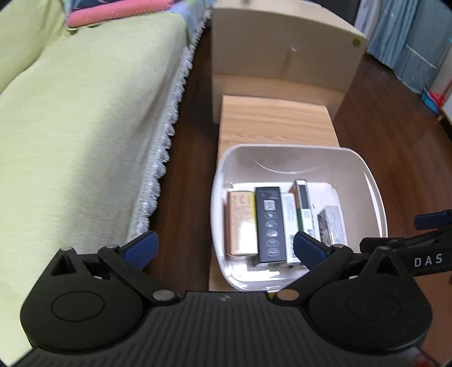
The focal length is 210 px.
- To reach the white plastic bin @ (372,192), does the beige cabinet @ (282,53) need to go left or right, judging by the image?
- Right
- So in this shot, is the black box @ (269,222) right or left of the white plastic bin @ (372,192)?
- Left
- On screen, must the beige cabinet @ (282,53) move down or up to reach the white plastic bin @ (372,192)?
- Down
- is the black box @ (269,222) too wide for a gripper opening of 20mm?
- Yep
